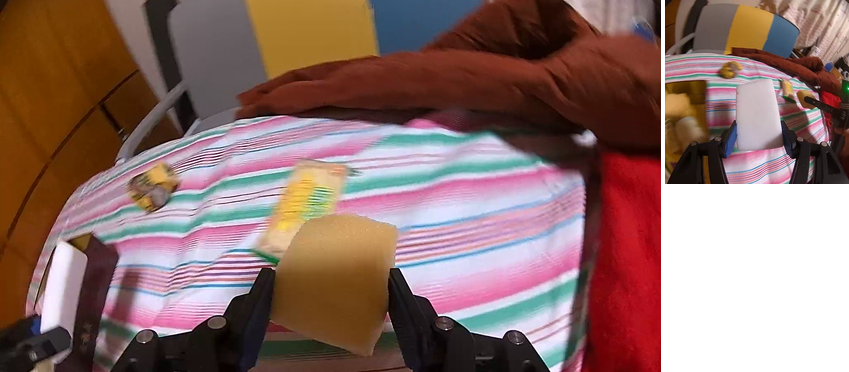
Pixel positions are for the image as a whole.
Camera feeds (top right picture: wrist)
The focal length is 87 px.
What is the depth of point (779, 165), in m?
0.157
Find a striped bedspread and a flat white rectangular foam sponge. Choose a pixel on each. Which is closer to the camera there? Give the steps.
Striped bedspread: pixel (715, 68), depth ≈ 27.2 cm
Flat white rectangular foam sponge: pixel (757, 113), depth ≈ 10.6 cm
Comparison: 10.6 < 27.2
Closer: flat white rectangular foam sponge
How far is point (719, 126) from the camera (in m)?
0.172
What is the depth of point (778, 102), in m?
0.274
